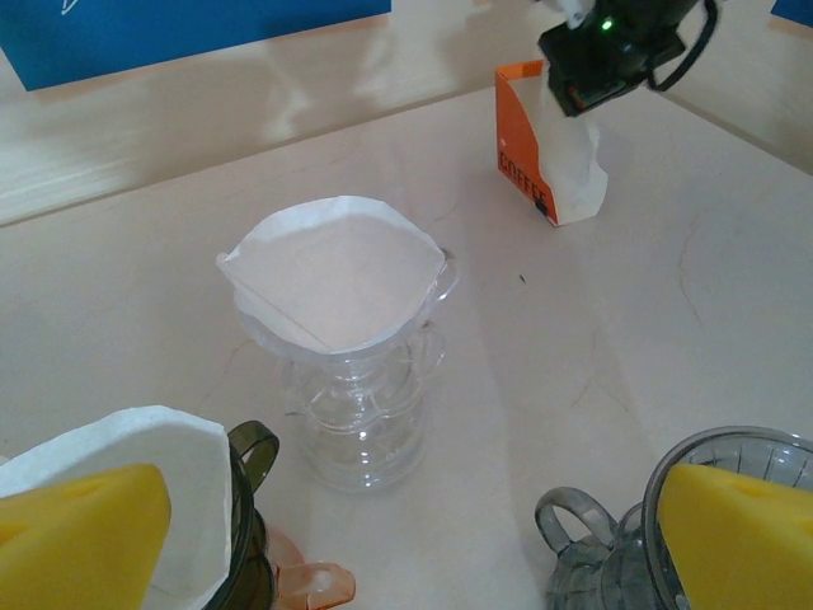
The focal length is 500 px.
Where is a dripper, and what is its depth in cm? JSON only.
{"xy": [362, 426], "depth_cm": 31.1}
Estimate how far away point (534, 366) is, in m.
0.428
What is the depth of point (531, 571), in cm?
32.3
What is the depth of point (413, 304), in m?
0.241
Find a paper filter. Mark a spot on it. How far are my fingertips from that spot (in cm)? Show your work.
Where the fingertips would meet: at (415, 490), depth ≈ 9.4 cm
Paper filter: at (337, 275), depth ≈ 26.0 cm
Ahead = object depth - fingertip depth = 26.0 - 9.4 = 16.6 cm
Right of the fingertips ≈ -3.8 cm
Down from the fingertips ≈ -5.0 cm
Total distance = √(ahead² + right² + down²) = √(16.6² + (-3.8)² + (-5.0)²) = 17.7 cm
